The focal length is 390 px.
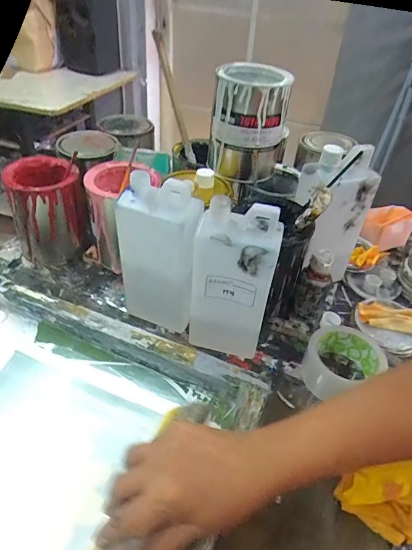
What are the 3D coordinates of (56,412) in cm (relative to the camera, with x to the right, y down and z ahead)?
(-17.7, 16.2, 46.1)

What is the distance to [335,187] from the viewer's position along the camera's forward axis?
0.52 metres

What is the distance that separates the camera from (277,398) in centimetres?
49.7

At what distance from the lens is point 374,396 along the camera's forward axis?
35.5 cm

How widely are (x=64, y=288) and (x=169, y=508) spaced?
0.41m

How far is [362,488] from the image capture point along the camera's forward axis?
0.40m

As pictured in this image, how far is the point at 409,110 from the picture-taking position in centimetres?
172.5

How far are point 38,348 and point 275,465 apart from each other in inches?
13.69

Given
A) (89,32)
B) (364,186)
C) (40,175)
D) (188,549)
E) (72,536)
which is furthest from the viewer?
(89,32)

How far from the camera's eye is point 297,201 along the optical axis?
1.835ft

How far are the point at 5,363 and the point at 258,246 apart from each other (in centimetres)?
35.7

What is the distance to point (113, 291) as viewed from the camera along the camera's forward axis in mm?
616

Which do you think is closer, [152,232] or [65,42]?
[152,232]

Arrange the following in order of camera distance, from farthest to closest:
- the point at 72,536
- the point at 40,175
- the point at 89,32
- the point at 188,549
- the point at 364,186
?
the point at 89,32, the point at 40,175, the point at 364,186, the point at 72,536, the point at 188,549

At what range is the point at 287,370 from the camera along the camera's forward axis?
52.9cm

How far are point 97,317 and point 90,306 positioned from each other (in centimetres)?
8.6

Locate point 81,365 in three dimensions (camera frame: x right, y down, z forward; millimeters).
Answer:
(-162, 117, 508)

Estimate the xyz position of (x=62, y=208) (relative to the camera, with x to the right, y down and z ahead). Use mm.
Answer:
(-222, -103, 604)

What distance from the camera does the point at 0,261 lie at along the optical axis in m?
0.65

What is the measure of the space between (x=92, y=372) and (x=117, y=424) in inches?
3.19

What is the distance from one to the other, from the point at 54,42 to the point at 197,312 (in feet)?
5.65

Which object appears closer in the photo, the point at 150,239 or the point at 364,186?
the point at 150,239

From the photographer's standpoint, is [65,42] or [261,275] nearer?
[261,275]
